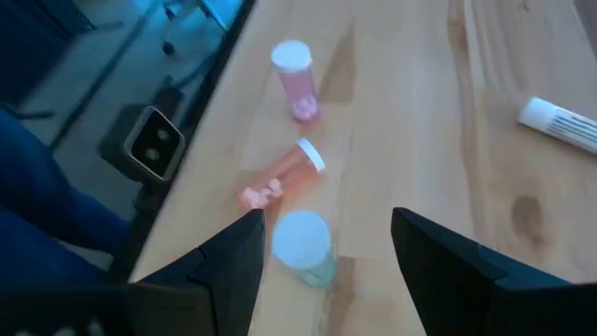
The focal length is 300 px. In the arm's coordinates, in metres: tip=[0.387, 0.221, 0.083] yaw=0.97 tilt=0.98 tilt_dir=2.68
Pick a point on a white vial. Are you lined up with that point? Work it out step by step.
White vial: at (560, 122)
Spot straight below the gripper: (351, 279)
Gap right in the picture ≈ 0.142 m
Gap up in the picture ≈ 0.086 m
Picture right, in the arm's axes = (cos(yaw), sin(yaw)) = (cos(0.97), sin(0.97)) = (0.565, 0.825)
Picture up, in the arm's axes = (-sin(yaw), cos(yaw)) = (-0.825, 0.565)
Move = gap right × picture right + gap up × picture up = 0.142 × (0.565, 0.825) + 0.086 × (-0.825, 0.565) = (0.009, 0.166) m
Goal = tip + move = (0.387, 0.221) + (0.009, 0.166) = (0.396, 0.387) m
Length of the move = √(0.009² + 0.166²) = 0.166 m
Lined up (within 0.02 m)? 0.166 ≥ 0.02, so no
